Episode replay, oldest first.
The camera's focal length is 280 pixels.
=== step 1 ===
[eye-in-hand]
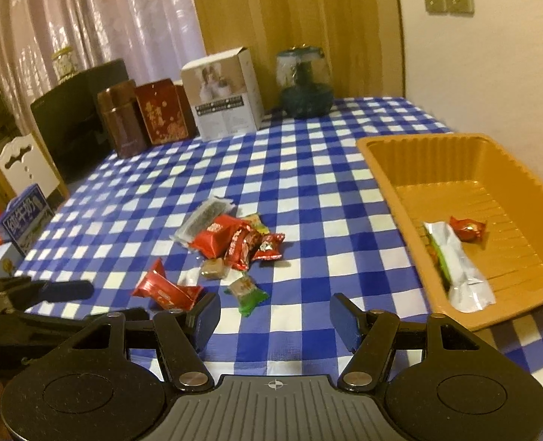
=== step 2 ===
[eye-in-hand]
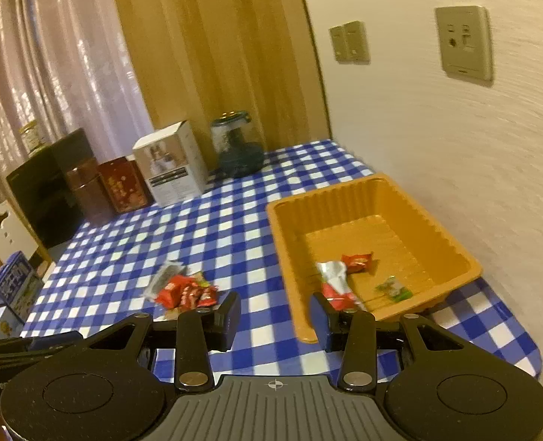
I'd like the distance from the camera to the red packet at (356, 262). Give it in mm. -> 366
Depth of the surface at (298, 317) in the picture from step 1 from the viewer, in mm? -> 231
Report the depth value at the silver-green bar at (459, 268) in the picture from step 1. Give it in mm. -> 204
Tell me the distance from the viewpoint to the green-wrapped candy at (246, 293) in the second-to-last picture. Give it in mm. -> 246
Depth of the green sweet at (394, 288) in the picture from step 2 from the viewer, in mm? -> 316
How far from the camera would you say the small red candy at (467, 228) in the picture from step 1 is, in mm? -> 241
